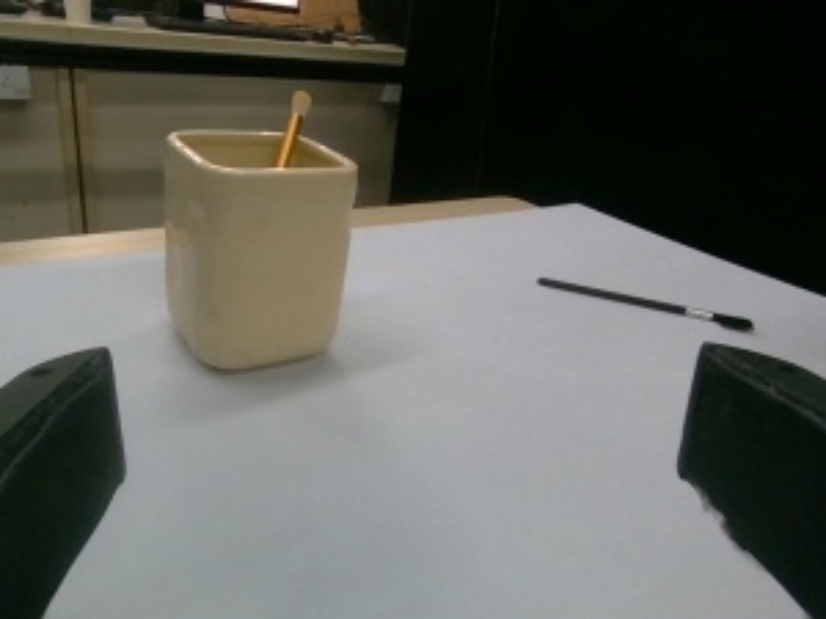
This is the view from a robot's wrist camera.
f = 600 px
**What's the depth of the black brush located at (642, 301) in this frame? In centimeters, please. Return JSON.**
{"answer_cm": 46.9}

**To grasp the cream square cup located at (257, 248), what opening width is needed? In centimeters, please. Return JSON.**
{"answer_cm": 9.6}

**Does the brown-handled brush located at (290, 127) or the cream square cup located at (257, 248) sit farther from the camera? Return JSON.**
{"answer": "brown-handled brush"}

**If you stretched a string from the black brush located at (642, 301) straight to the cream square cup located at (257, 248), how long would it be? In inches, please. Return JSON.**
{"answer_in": 13.2}

